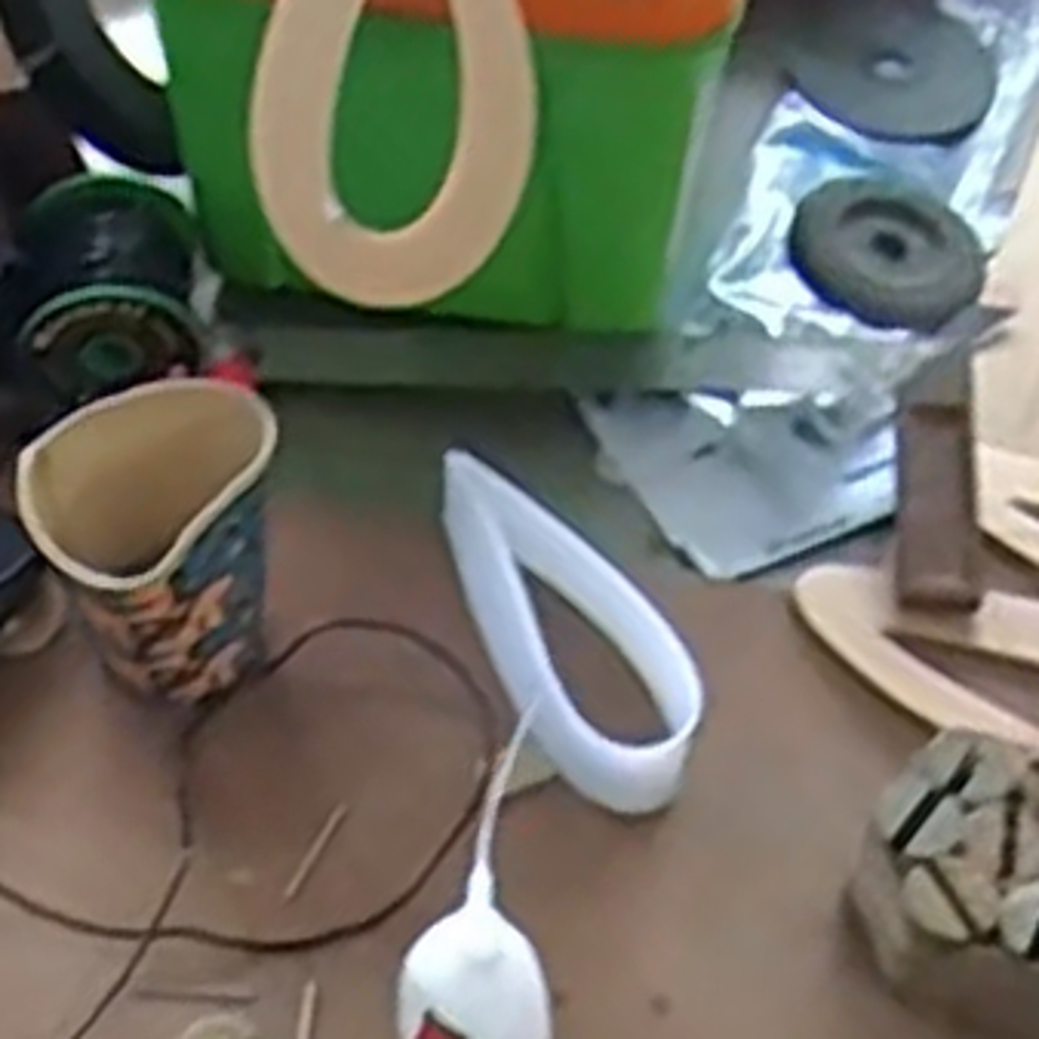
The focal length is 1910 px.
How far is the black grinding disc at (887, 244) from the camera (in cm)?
75.9
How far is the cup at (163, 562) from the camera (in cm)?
62.3
